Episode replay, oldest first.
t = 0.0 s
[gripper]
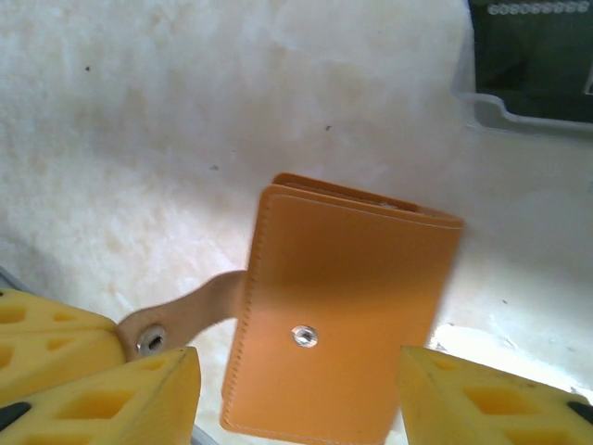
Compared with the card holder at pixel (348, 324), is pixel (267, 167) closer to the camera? No.
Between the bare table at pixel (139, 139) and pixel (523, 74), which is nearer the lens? Pixel (523, 74).
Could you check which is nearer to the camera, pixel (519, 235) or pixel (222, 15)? Pixel (519, 235).
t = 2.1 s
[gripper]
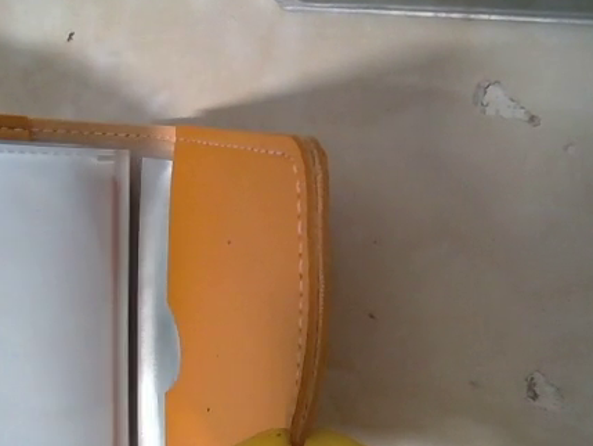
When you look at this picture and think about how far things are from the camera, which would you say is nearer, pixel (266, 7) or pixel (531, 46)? Pixel (531, 46).
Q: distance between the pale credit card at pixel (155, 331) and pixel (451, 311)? 68 millimetres.
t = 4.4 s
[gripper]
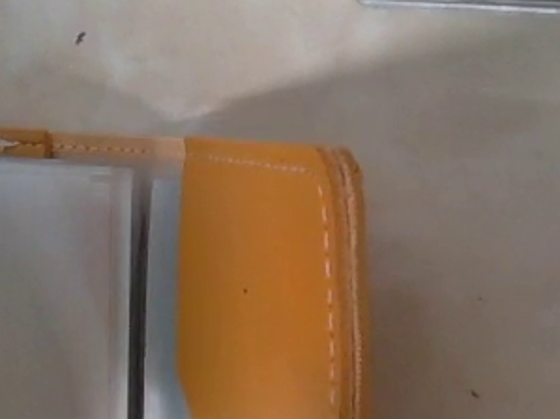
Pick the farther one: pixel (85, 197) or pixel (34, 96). Pixel (34, 96).
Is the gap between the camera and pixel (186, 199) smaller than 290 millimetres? Yes.
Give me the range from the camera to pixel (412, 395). 120 millimetres.
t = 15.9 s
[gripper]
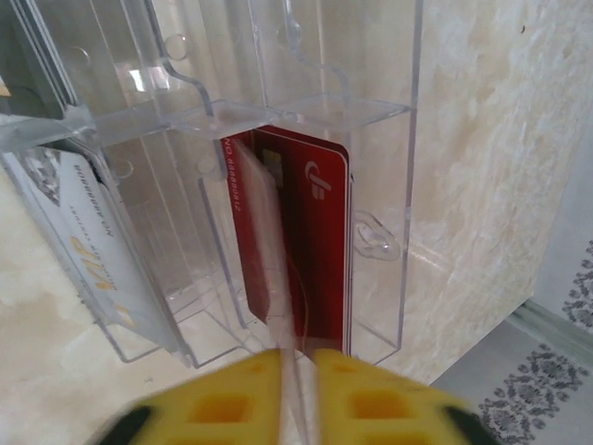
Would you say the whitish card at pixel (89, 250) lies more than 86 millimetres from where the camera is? Yes.
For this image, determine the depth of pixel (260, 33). 164 millimetres.
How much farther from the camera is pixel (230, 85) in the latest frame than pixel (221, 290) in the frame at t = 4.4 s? 50 millimetres.
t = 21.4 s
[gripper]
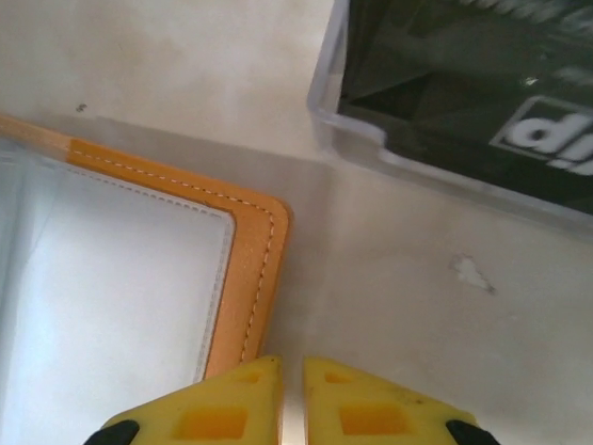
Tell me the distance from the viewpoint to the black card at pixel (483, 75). 60 millimetres.
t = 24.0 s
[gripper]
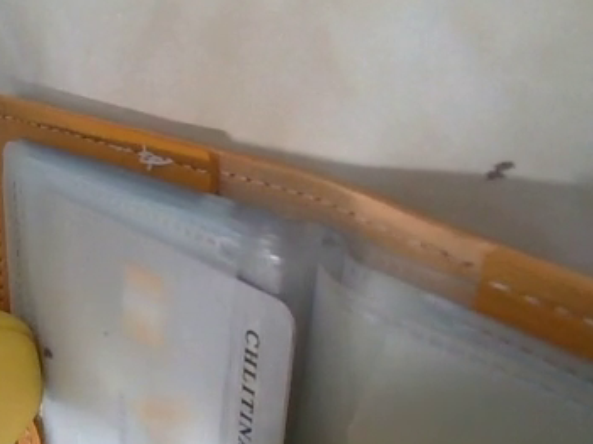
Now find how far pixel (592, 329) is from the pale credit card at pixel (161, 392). 58 millimetres.
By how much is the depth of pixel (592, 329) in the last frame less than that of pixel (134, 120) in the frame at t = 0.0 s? 188 millimetres.
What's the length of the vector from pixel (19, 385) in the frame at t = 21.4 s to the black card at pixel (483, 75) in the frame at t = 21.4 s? 136 millimetres.
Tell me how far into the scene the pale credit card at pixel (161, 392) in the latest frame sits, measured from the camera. 95 millimetres.
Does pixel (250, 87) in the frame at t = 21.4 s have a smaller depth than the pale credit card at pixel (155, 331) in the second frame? Yes.
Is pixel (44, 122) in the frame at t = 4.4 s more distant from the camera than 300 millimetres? No.
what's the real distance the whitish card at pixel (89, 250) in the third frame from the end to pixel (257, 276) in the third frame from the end 61 millimetres.
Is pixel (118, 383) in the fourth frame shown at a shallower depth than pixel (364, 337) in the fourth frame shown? Yes.
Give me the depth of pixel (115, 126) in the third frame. 151 millimetres.
